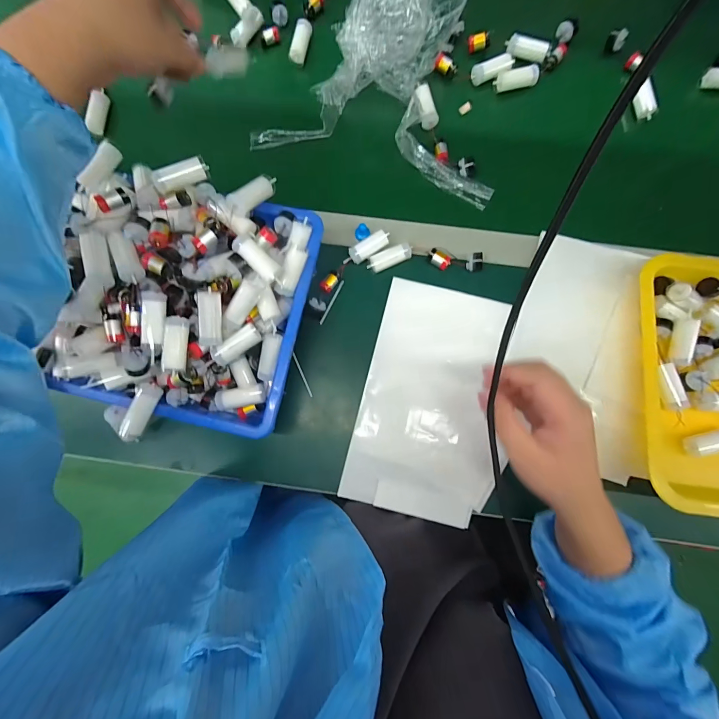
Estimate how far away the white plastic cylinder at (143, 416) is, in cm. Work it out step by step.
Endpoints: (154, 382), (124, 442)
Physical span ~ 6.3 cm
Apparent span = sqrt((154 - 124)**2 + (442 - 382)**2) = 67 px
Focal length ~ 350 px
Distance from the camera = focal length * physical span / apparent span = 350 * 6.3 / 67 = 32.9 cm
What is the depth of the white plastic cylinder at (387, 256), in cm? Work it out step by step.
Endpoints: (367, 268), (411, 248)
Physical span ~ 5.7 cm
Apparent span = sqrt((411 - 367)**2 + (268 - 248)**2) = 48 px
Distance from the camera = focal length * physical span / apparent span = 350 * 5.7 / 48 = 41.6 cm
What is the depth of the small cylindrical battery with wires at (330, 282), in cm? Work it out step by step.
Endpoints: (338, 274), (322, 290)
Physical span ~ 2.8 cm
Apparent span = sqrt((338 - 322)**2 + (290 - 274)**2) = 23 px
Distance from the camera = focal length * physical span / apparent span = 350 * 2.8 / 23 = 42.6 cm
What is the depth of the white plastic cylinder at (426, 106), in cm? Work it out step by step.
Endpoints: (418, 85), (432, 129)
Physical span ~ 5.9 cm
Apparent span = sqrt((432 - 418)**2 + (129 - 85)**2) = 46 px
Distance from the camera = focal length * physical span / apparent span = 350 * 5.9 / 46 = 44.9 cm
